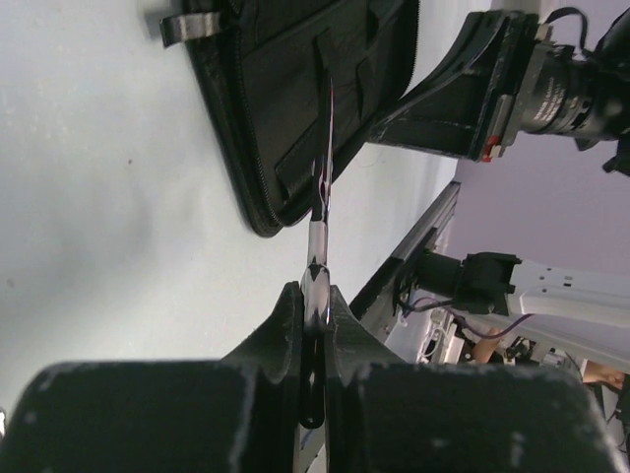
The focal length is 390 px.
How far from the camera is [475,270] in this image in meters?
0.557

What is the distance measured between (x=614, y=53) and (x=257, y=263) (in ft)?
0.945

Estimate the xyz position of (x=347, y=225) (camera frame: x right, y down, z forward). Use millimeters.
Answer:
(25, -12, 330)

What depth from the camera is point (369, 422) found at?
3.2 cm

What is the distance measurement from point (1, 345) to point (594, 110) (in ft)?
1.207

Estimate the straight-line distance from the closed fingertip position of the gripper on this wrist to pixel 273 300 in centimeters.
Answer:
10.5

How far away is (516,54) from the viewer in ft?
0.836

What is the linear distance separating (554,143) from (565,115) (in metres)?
0.525

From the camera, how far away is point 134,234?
0.459 ft

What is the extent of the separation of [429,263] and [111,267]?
0.528m

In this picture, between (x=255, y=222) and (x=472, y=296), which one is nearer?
(x=255, y=222)

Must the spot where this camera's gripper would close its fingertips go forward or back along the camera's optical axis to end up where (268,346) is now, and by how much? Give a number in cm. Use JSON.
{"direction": "back", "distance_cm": 6.3}

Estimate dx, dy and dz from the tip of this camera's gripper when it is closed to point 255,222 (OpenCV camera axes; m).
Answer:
(-0.030, -0.026, 0.044)

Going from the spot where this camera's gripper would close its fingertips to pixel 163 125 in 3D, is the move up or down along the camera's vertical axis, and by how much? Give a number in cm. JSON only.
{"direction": "up", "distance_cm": 5.9}

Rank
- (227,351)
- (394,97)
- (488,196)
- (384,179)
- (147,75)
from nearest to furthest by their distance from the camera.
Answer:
(147,75) → (227,351) → (394,97) → (384,179) → (488,196)

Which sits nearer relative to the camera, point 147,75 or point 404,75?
point 147,75

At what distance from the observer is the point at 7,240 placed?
104 mm

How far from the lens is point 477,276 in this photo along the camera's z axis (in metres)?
0.550

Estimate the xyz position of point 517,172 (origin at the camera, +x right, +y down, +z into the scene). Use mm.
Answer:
(405, -136, 778)

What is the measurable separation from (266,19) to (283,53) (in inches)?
0.74

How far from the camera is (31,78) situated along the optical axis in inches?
3.91

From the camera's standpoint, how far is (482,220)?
2.802ft

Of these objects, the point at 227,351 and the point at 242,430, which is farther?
the point at 227,351

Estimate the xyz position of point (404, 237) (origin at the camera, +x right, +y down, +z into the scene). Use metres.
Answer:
(0.122, -0.002, 0.549)

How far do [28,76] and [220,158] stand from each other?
0.077 metres

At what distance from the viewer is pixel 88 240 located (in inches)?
4.92

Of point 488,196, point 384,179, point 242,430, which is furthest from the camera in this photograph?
point 488,196
